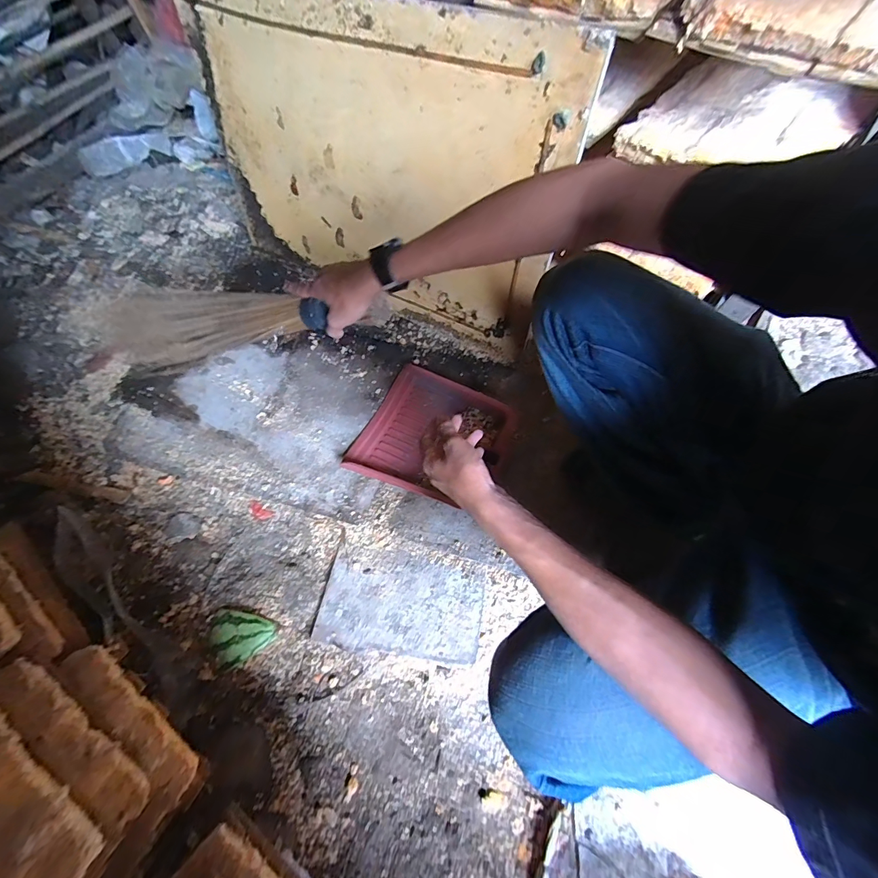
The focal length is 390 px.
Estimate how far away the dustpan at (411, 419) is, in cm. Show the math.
Edges: (371, 417), (497, 470)
Actual size ~ 26.6 cm
Apparent size = sqrt((497 - 371)**2 + (470 - 417)**2) = 137 px
Depth = focal length * actual size / apparent size = 390 * 26.6 / 137 = 75.7 cm
